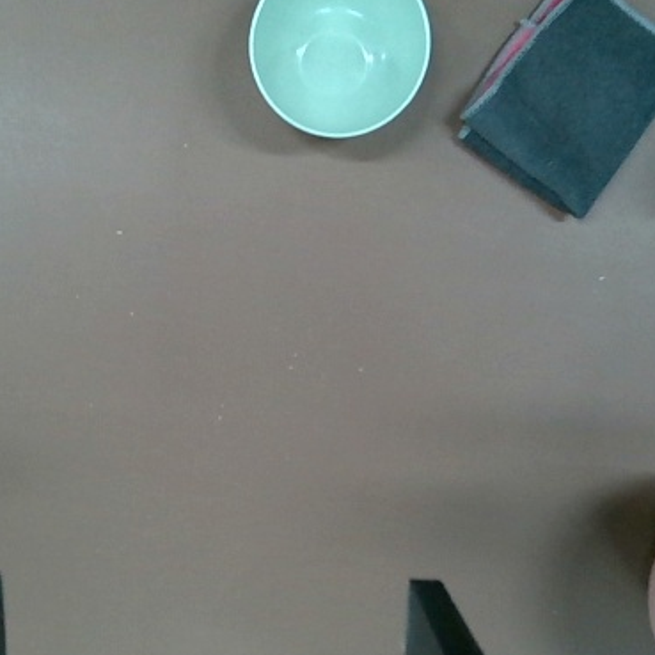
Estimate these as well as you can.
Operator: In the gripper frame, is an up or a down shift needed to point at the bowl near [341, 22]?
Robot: up
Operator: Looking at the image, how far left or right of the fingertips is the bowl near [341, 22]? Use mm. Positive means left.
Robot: -74
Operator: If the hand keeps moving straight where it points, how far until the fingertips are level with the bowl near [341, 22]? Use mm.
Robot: 350
